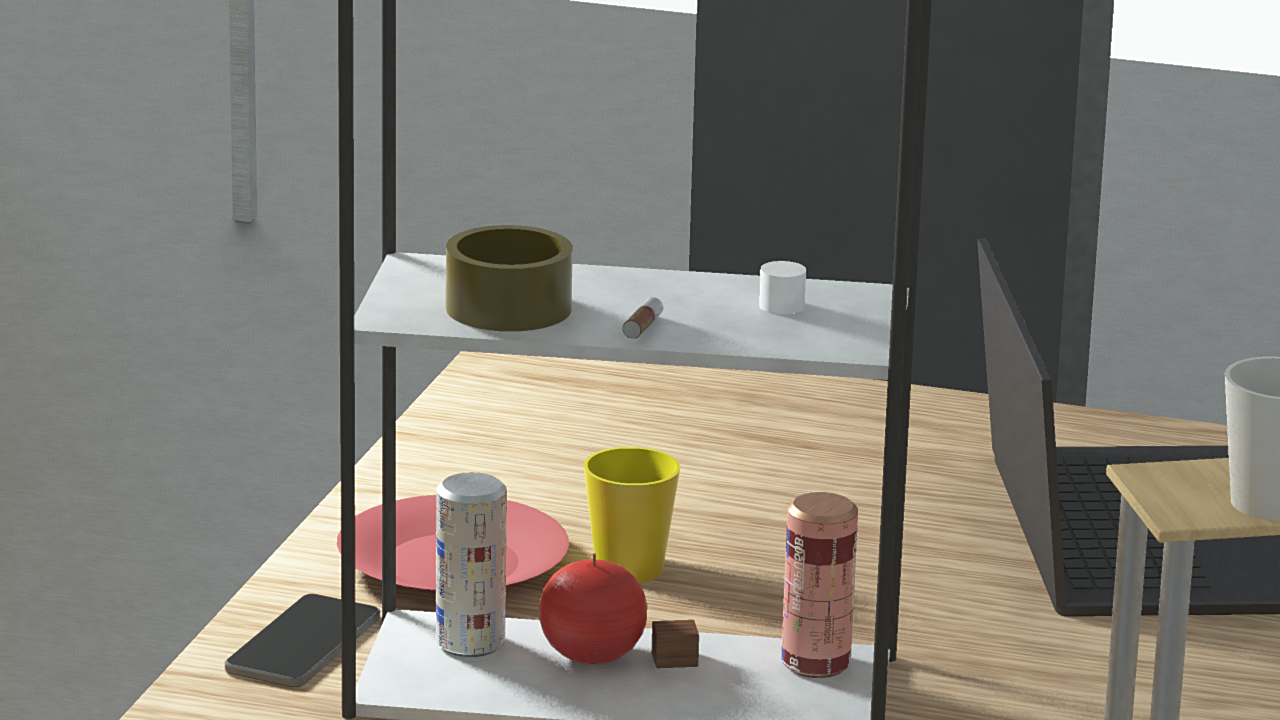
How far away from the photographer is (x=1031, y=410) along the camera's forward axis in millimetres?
3049

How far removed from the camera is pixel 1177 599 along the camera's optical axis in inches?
99.14

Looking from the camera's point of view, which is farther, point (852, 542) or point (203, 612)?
point (203, 612)

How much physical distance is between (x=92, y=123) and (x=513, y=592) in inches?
150.71

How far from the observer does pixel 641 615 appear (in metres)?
2.905

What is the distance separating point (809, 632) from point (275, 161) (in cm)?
380.0

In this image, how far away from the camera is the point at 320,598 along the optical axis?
302.8 cm

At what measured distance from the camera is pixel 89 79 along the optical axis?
6.982 m

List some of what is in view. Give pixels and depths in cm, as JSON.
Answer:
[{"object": "laptop", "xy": [1089, 491], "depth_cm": 324.8}, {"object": "cup", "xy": [631, 507], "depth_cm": 305.2}]

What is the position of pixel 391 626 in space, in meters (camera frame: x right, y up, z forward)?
(-0.192, -0.206, 2.979)

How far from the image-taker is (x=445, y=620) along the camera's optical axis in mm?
2924

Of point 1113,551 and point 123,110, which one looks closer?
point 1113,551

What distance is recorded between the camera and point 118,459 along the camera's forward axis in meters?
5.374

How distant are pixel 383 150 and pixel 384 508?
0.955 feet

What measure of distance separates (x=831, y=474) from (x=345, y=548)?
0.626 meters

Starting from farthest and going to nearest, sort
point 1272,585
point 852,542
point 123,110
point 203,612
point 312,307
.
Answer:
point 123,110 > point 312,307 > point 203,612 > point 1272,585 > point 852,542

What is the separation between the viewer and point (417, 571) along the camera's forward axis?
308.9 cm

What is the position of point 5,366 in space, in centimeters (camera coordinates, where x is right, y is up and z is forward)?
(-93.7, -1.0, 568.5)
